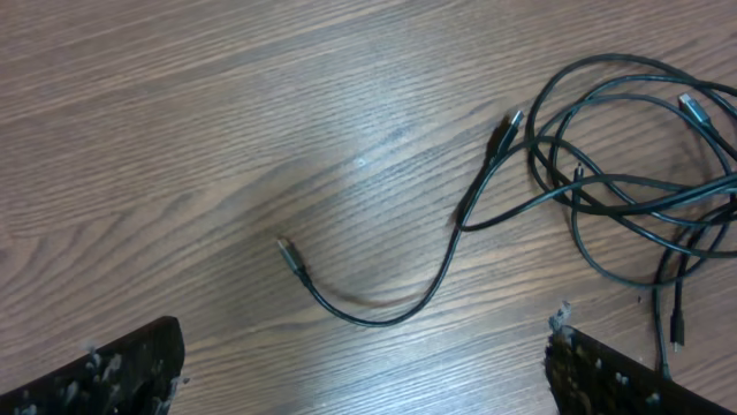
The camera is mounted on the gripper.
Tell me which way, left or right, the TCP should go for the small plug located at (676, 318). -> For the small plug located at (676, 318), it's right.
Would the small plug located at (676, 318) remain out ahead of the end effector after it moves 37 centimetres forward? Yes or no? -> no
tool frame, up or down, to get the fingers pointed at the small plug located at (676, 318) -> The gripper should go down.
